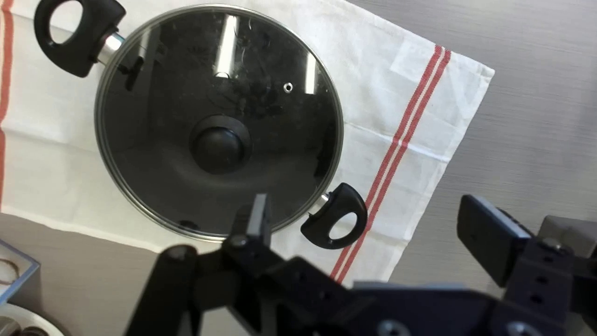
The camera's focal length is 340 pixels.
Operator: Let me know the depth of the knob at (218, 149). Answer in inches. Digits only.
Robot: 11.4
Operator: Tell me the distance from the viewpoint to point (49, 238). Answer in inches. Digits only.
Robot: 19.2
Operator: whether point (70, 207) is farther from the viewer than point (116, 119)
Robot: yes
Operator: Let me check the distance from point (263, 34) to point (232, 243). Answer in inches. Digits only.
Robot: 9.2
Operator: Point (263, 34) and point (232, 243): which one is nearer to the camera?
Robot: point (232, 243)
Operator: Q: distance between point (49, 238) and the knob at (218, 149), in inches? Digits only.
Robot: 14.4
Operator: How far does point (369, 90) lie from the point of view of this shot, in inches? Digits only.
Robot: 17.0
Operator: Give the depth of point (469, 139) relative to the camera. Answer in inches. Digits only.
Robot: 18.2
